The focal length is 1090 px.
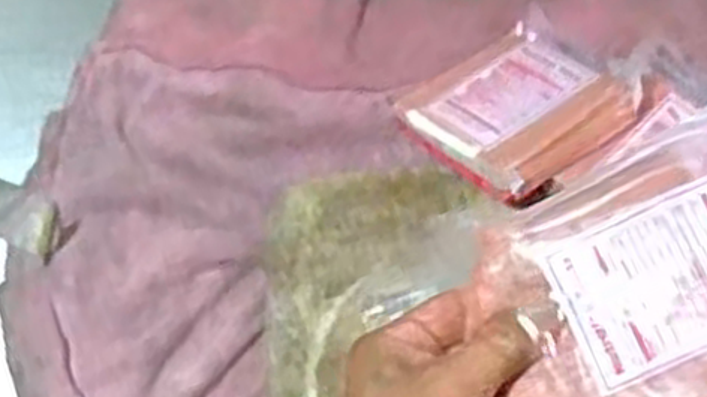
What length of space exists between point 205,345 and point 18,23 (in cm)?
24.8

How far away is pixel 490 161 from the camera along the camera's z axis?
601 millimetres

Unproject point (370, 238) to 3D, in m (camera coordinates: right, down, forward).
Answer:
(0.010, 0.023, 0.619)

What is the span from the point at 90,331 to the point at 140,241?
0.058 metres

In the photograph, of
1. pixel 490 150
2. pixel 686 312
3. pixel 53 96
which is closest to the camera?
pixel 686 312

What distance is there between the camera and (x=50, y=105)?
0.677 m

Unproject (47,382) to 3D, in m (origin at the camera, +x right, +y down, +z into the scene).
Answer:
(-0.169, 0.101, 0.610)

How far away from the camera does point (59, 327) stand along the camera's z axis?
62.2cm

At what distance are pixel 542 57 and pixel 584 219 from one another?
21.4cm

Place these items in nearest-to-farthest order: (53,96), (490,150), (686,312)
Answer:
(686,312) → (490,150) → (53,96)

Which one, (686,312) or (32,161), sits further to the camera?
(32,161)

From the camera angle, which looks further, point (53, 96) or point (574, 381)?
point (53, 96)

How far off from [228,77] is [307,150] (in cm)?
7.1

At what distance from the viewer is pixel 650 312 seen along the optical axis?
0.436 meters

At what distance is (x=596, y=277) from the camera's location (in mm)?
450

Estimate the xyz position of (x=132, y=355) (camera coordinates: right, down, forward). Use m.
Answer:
(-0.122, 0.087, 0.611)

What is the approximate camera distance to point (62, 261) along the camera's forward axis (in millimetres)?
635

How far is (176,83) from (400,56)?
0.469 ft

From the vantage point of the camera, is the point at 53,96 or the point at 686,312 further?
the point at 53,96

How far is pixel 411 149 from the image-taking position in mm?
650

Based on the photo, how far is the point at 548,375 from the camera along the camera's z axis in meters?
0.447

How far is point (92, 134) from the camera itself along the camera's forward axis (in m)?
0.665

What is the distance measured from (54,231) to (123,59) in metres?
0.119
